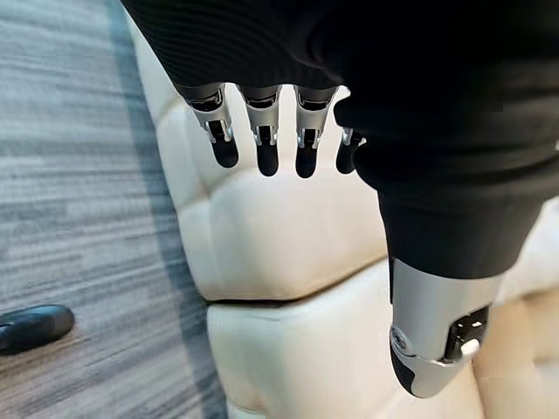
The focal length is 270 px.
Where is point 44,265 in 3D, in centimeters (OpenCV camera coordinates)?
(-42.7, 7.5, 48.2)

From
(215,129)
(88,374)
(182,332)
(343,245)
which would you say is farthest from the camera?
(182,332)

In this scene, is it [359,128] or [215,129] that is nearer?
[359,128]

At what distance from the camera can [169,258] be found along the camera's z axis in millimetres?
617

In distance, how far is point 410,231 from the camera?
6.2 cm

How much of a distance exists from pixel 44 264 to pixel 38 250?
0.086 feet

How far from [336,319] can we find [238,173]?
0.816 ft

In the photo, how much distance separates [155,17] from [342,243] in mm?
372

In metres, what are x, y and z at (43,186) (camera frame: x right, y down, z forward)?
(-0.449, -0.069, 0.504)

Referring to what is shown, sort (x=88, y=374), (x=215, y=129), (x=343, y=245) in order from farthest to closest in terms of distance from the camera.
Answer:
(x=88, y=374) → (x=343, y=245) → (x=215, y=129)

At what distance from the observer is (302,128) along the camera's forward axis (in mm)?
154

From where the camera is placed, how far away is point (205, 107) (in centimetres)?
12.9

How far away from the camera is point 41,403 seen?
444mm

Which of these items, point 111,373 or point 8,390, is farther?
point 111,373

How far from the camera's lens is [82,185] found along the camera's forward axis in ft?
1.775

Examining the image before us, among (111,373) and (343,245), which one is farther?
(111,373)

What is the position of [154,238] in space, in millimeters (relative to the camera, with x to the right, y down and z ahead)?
(-290, 33, 603)

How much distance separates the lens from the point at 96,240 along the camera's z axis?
537 millimetres

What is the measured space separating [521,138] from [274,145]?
0.434 feet

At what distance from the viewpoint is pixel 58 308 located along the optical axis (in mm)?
473

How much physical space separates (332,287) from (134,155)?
0.519 m

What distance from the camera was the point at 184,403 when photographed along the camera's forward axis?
58.4 cm

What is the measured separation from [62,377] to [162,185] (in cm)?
40.7
